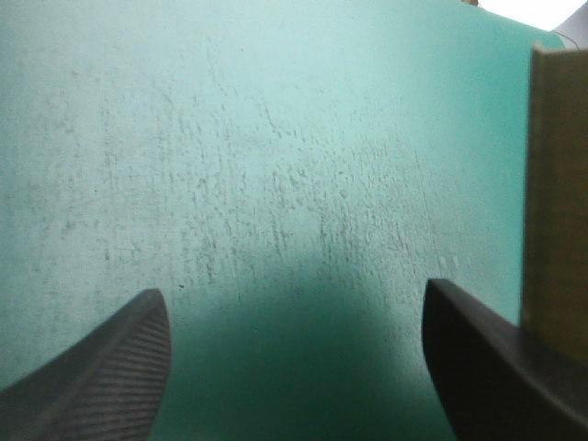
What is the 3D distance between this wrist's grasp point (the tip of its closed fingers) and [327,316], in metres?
0.287

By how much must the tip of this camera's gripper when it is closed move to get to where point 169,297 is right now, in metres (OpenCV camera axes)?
(-0.091, 0.043, 0.219)

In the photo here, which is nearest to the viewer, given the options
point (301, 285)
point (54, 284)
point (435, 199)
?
point (54, 284)

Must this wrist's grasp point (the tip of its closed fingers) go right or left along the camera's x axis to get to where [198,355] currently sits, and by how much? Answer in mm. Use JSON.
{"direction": "left", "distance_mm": 68}

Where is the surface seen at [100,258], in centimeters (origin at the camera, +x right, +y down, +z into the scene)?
(-13.6, 4.4, 32.7)

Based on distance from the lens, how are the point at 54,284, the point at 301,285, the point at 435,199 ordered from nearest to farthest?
the point at 54,284 → the point at 301,285 → the point at 435,199

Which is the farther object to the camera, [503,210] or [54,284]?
[503,210]

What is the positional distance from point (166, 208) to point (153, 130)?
0.231ft

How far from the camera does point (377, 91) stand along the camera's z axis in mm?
547

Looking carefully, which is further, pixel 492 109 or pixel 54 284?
pixel 492 109

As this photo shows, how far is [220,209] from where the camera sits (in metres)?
0.388

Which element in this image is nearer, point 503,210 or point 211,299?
point 211,299

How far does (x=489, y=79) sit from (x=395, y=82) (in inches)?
7.73

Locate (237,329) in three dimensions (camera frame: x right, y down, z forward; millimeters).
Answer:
(-41, 103, 354)

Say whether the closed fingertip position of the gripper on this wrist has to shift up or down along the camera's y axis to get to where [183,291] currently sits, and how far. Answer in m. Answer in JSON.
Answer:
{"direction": "down", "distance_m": 0.040}

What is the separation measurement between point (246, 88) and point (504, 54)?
0.485 m

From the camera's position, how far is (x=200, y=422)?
0.317 metres

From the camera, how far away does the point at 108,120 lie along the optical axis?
37.1cm

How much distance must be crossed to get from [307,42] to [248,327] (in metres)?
0.328

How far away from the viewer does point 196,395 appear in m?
0.322

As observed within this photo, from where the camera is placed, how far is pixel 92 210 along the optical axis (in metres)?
0.337

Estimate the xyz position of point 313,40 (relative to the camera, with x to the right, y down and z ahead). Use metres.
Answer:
(0.027, -0.182, 0.528)

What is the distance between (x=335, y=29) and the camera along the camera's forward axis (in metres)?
0.555

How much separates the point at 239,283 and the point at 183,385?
86mm

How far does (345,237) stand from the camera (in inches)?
17.29

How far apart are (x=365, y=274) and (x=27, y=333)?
0.277 m

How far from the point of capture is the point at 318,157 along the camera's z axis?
1.516ft
